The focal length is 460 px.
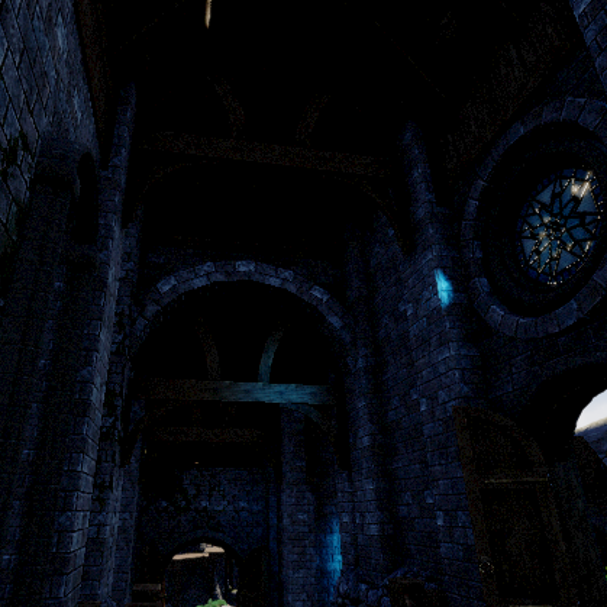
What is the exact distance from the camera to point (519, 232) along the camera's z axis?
619cm

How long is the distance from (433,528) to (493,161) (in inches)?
201

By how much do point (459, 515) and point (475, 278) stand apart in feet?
9.77

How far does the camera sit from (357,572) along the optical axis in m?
8.47

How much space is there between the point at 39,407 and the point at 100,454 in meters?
3.85

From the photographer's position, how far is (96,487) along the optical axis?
6976mm

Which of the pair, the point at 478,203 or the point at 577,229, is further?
the point at 478,203

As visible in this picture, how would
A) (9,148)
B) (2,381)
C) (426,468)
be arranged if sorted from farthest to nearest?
(426,468), (2,381), (9,148)

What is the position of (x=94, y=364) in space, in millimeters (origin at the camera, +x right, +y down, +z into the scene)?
(-2365, 693, 4992)

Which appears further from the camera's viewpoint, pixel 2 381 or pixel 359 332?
pixel 359 332

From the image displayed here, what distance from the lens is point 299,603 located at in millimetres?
12695

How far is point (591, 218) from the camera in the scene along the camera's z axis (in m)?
5.19

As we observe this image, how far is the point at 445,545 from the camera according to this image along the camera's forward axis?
6.08 meters

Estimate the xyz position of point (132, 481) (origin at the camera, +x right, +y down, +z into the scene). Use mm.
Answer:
(-4927, 5125, 12718)

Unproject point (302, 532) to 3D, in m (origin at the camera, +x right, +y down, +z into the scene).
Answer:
(-0.10, 6.71, 13.47)

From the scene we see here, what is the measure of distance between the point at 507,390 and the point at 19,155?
18.2 ft

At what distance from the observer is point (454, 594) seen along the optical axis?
583 cm

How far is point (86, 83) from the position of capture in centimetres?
492

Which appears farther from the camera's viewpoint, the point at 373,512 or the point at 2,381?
the point at 373,512

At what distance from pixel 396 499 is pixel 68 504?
18.0ft

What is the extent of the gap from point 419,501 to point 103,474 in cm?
498

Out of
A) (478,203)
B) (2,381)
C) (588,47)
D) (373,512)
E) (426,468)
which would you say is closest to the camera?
(2,381)

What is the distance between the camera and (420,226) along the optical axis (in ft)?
24.0
